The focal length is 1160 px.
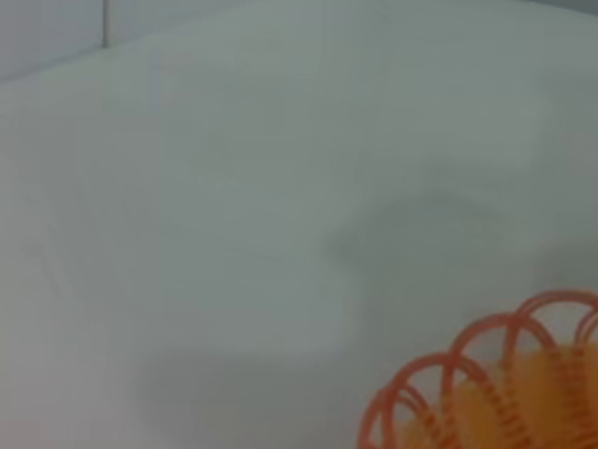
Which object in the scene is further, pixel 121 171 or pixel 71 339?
pixel 121 171

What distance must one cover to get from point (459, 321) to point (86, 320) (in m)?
0.153

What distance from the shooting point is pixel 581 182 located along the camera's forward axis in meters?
0.639

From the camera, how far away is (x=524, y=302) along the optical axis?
1.641 feet

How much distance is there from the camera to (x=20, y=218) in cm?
53.5

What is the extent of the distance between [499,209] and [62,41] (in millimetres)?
297

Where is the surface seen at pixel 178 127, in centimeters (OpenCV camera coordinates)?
(-6.8, -5.5, 65.4)

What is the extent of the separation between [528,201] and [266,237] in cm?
15.0

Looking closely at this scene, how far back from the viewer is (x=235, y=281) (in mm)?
504

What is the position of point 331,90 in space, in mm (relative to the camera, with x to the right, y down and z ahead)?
(21, -85, 735)

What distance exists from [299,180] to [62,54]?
0.208 meters

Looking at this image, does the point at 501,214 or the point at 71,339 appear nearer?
the point at 71,339

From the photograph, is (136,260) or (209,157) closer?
(136,260)

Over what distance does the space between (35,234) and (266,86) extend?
0.244 metres

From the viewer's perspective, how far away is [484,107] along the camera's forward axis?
73.3 centimetres

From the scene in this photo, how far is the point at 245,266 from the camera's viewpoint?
20.27 inches

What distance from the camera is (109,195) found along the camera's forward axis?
0.567 metres

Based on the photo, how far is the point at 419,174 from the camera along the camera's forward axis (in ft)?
2.054

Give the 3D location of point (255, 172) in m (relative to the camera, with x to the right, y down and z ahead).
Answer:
(-0.023, -0.027, 0.607)

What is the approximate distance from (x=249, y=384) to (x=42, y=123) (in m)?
0.266

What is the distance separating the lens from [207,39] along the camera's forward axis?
0.804 m
